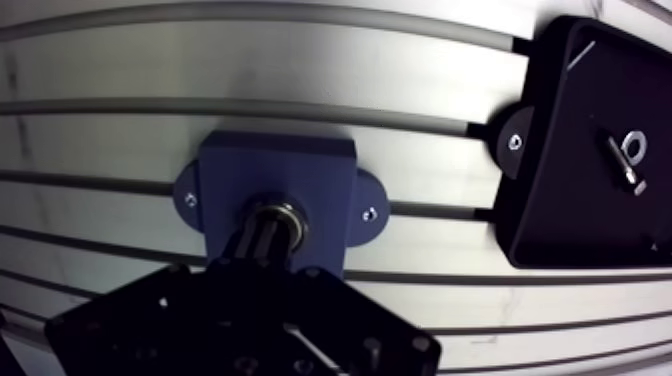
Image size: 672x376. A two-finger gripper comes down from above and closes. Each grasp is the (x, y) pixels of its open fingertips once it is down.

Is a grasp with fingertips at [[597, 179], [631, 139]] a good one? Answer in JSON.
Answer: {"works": true}

